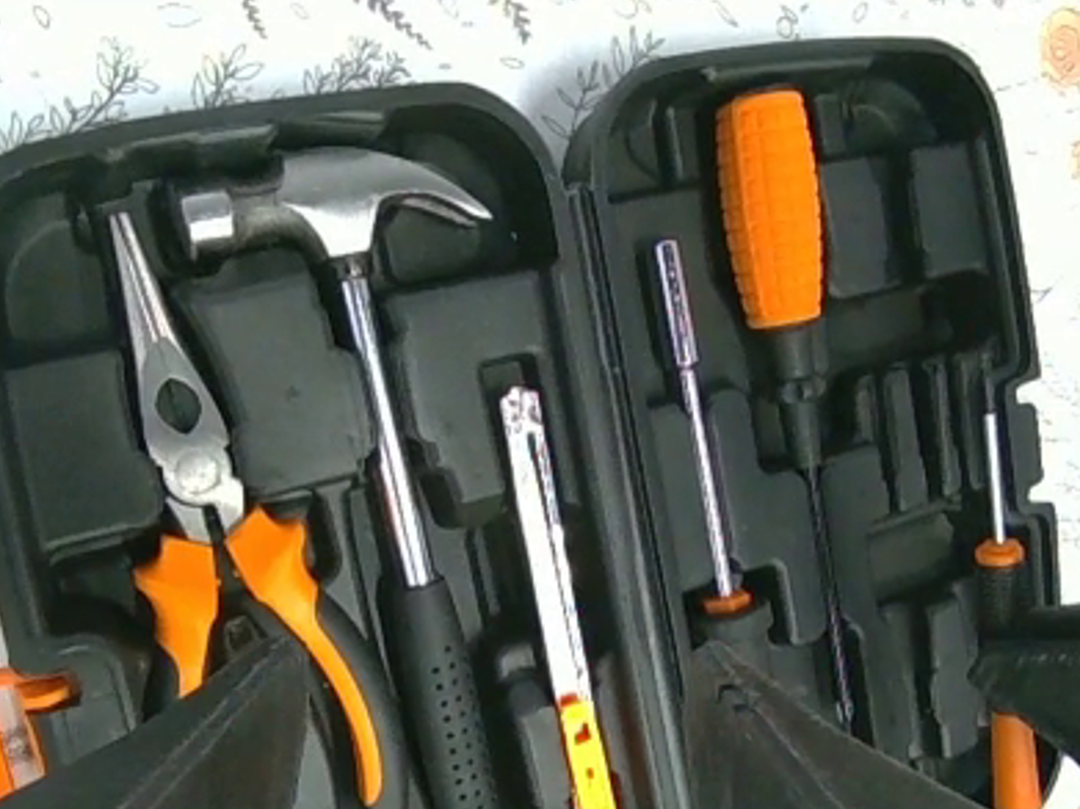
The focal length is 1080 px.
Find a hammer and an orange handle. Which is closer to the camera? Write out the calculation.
Hammer: pixel (324, 197), depth ≈ 24.5 cm
Orange handle: pixel (766, 156), depth ≈ 28.7 cm
Compare the depths: 24.5 < 28.7
Answer: hammer
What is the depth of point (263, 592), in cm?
24.6
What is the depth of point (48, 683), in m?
0.228
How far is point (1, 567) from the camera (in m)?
0.217
